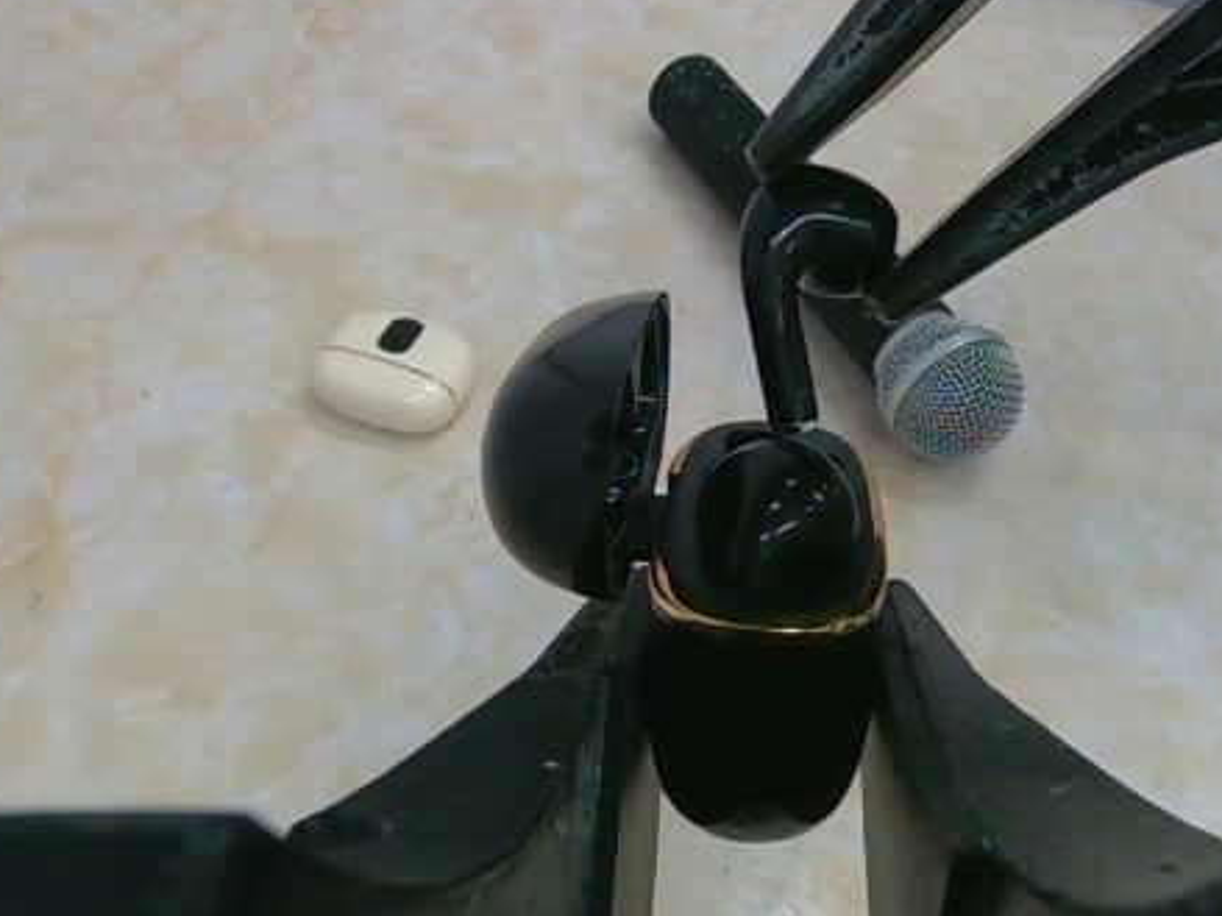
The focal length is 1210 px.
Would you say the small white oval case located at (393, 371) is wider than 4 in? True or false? false
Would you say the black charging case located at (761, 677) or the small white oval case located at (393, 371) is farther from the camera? The small white oval case sits farther back.
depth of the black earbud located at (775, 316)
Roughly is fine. 14 cm or so.
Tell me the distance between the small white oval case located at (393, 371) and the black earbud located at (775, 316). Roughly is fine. About 30 cm, straight-line.
